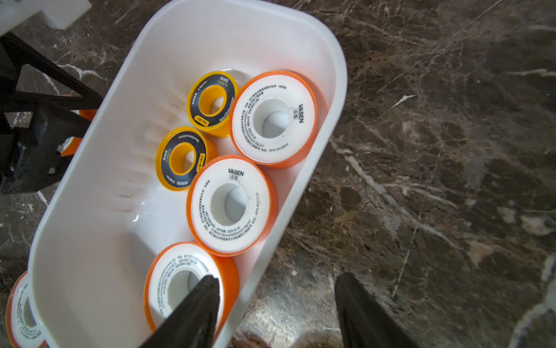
**Question:** After exchanging the two side halves of this picture, would the left half contain the part of the white tub @ 113,218?
**Answer:** no

**Question:** From the camera's perspective, if the gripper moves sideways to knock the sealing tape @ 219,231 aside, is the gripper side farthest from the sealing tape its left or right?
**Answer:** right

**Question:** If the gripper moved sideways into the sealing tape, which side of the gripper, left or right, would lead into the contact, as the camera sees it?
**Answer:** left

